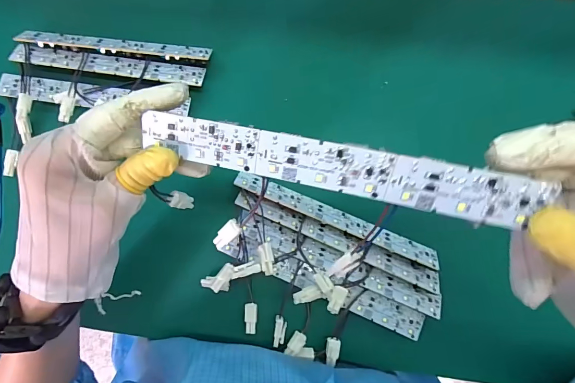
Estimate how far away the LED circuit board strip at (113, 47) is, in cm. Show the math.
Edge pixels: (14, 36), (210, 55)
Real size ≈ 19.6 cm
Size in the image = √((210 - 14)² + (55 - 36)²) = 197 px
Focal length ≈ 350 px
Depth = focal length × real size / size in the image = 350 × 19.6 / 197 = 34.8 cm
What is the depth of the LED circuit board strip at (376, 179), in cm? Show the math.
Edge pixels: (141, 132), (542, 207)
Real size ≈ 20.0 cm
Size in the image = √((542 - 141)² + (207 - 132)²) = 408 px
Depth = focal length × real size / size in the image = 350 × 20.0 / 408 = 17.2 cm
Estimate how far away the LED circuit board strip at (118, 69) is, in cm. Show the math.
Edge pixels: (11, 52), (205, 77)
Real size ≈ 19.6 cm
Size in the image = √((205 - 11)² + (77 - 52)²) = 196 px
Depth = focal length × real size / size in the image = 350 × 19.6 / 196 = 35.0 cm
